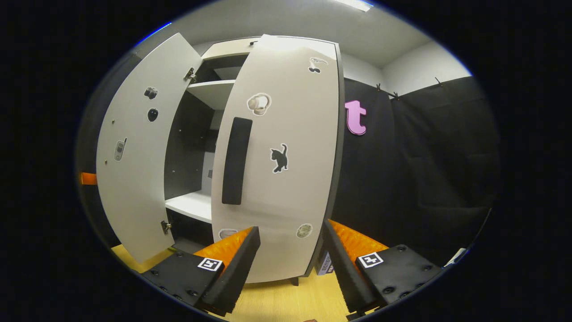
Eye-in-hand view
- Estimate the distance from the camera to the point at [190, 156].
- Somewhere near 20.1 inches.
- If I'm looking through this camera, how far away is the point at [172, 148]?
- Depth: 15.1 inches.
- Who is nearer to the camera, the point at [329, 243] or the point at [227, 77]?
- Going with the point at [329, 243].
